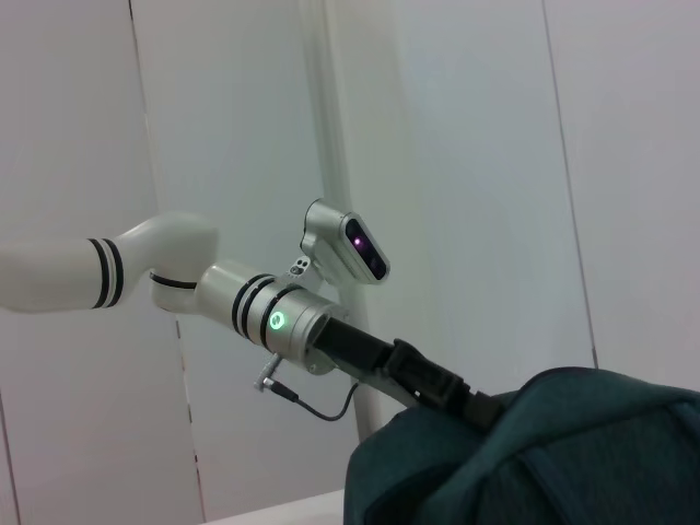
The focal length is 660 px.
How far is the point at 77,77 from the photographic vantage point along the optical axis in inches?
54.57

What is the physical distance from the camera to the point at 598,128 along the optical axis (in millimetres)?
635

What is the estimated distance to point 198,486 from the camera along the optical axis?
145.8 centimetres

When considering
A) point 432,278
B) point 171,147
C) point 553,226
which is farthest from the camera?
point 171,147

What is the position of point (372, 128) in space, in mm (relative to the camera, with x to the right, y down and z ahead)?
(27, -240, 1163)

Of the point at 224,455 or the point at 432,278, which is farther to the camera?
the point at 224,455

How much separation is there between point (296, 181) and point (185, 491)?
0.720 meters

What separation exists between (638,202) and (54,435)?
1.280 m

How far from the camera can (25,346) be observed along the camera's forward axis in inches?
55.31

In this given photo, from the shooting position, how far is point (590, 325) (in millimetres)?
698

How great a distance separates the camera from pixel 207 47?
4.558 feet

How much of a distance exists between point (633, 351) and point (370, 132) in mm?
665

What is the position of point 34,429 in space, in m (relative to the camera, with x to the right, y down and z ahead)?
(-0.679, 0.346, 1.408)

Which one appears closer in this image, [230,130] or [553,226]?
[553,226]

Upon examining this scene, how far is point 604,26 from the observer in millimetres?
605

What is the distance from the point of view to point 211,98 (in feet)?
4.570

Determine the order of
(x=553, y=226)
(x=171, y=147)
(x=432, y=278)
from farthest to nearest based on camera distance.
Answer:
(x=171, y=147) > (x=432, y=278) > (x=553, y=226)

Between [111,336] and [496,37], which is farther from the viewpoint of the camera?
[111,336]

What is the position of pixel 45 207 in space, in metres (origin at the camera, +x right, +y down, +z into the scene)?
(-0.652, -0.121, 1.397)

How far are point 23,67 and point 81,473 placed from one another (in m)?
0.859

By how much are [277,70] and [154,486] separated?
0.932 m

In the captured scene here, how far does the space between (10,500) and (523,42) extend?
53.10 inches

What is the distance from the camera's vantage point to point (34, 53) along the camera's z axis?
137.8 centimetres
